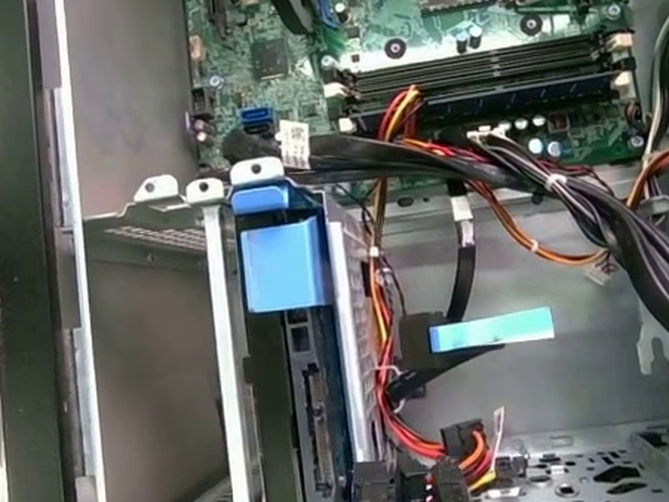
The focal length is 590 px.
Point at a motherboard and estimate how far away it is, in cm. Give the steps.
Pixel: (331, 2)
Edge pixels: (188, 31), (629, 27)
Apparent span = √((629 − 188)² + (31 − 27)²) = 441 px
True span ≈ 24.5 cm
Depth = focal length × true span / apparent span = 590 × 24.5 / 441 = 32.8 cm
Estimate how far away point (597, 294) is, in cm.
32.1
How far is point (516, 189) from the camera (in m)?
0.26
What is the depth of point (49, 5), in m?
0.19
